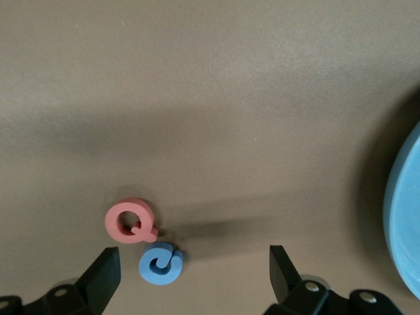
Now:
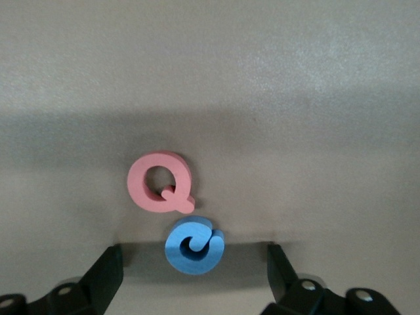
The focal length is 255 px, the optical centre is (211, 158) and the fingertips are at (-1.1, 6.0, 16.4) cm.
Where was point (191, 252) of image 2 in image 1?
[158, 269]
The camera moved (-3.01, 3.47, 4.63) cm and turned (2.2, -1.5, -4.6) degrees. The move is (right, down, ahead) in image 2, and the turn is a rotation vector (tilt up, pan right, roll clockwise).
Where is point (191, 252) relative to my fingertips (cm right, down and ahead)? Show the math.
Match in image 1: (158, 269)
Lens distortion: small
Corrected for the turn = (158, 269) rotated by (-2.2, 1.5, 4.6) degrees = (155, 276)
Parallax in x = 155 - 191 = -36 px
Pixels from centre = 155 - 211 = -56 px
Depth = (focal length · move right - pixels from centre · move ahead) / parallax = (255 · (-3.01) - (-56) · 4.63) / (-36) = (-767.55 - (-259.28)) / (-36) = -508.27 / (-36) = 14.1 cm
Right of the camera = (x - centre x) · depth / focal length = (191 - 211) · 14.1 / 255 = -1.1 cm
Down from the camera = (y - centre y) · depth / focal length = (252 - 158) · 14.1 / 255 = 5.2 cm
From the fingertips = (right, down, depth) - fingertips = (-1.1, 5.2, 14.1) - (-1.1, 6.0, 16.4) = (0.0, -0.8, -2.3) cm
Between the fingers? maybe
